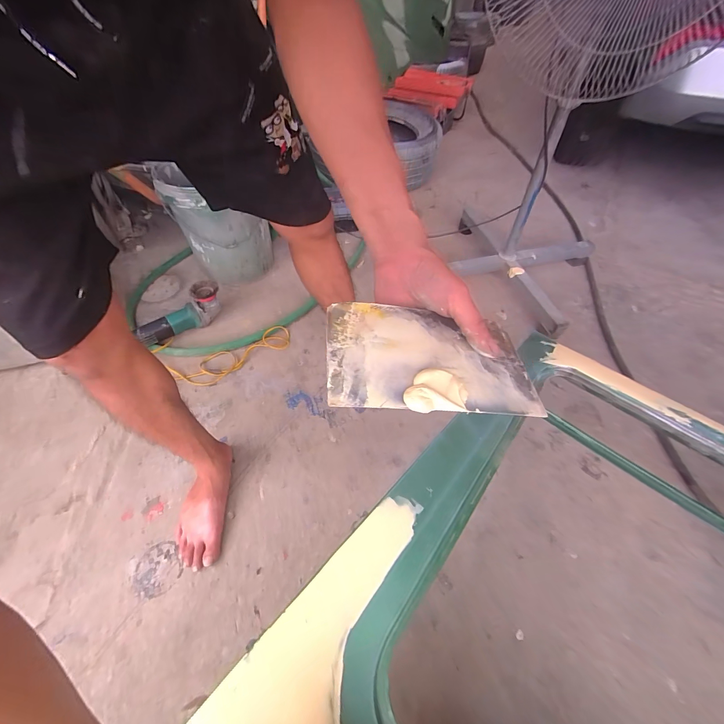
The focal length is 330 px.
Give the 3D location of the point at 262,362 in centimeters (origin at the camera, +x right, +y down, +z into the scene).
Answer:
(-28.8, 0.1, 95.1)

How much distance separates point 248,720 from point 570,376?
746 millimetres

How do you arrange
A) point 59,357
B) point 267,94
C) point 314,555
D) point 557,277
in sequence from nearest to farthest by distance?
point 59,357
point 267,94
point 314,555
point 557,277

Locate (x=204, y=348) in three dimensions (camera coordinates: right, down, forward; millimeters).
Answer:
(-471, -39, 983)

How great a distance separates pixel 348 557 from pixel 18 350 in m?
1.076

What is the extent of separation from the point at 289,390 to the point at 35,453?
0.611 meters

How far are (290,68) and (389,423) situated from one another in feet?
2.293

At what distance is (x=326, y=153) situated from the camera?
31.1 cm

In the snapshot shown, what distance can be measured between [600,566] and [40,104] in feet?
3.503

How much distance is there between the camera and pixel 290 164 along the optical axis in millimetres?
498

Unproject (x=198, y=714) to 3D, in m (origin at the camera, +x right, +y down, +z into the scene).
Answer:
(-0.162, 0.349, 0.325)

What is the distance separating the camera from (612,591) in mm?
632

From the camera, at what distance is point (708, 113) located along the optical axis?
1.270 meters

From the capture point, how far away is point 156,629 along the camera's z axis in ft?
1.939

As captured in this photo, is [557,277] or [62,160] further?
[557,277]

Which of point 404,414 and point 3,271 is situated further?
point 404,414

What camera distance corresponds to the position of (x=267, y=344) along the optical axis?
965 millimetres

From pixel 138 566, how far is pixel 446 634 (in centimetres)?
60.5

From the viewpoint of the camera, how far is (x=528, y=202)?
95.6cm

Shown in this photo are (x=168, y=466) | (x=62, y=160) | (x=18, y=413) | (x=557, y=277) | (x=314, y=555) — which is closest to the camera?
(x=62, y=160)

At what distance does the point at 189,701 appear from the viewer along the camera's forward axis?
0.534 metres

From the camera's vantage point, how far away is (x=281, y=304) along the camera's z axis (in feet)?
3.605

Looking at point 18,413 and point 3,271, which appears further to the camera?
point 18,413
